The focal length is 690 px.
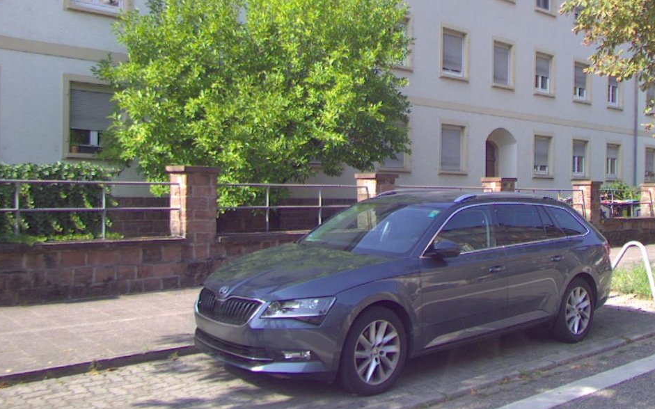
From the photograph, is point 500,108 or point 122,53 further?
point 500,108

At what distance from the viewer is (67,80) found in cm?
1432

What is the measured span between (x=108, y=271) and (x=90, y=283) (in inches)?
10.2

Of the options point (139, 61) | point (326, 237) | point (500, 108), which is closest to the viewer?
point (326, 237)

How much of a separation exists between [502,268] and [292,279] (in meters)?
2.05

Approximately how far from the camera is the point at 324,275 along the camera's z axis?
516 centimetres

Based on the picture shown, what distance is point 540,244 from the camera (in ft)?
21.5

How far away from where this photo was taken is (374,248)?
5.85 meters

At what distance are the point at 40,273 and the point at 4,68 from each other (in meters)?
7.01

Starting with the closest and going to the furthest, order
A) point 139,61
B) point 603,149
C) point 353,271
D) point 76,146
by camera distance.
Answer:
point 353,271
point 139,61
point 76,146
point 603,149

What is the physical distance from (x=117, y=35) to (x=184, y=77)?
140 centimetres

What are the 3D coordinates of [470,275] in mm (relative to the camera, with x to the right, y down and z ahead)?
(1193, 565, 5766)

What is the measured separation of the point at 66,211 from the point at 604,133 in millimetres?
24829

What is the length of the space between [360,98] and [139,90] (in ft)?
13.6

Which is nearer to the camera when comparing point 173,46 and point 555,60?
point 173,46

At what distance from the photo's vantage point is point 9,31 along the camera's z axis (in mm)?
13605

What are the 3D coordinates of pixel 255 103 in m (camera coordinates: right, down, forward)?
(-1.26, -1.73, 12.28)

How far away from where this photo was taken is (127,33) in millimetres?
12697

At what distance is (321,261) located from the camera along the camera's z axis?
5471 millimetres

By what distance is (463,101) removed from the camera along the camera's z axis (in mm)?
22591

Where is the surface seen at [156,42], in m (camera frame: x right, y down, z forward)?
(-3.10, -2.84, 12.55)

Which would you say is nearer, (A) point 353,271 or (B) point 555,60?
(A) point 353,271

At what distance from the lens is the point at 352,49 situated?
1396 centimetres
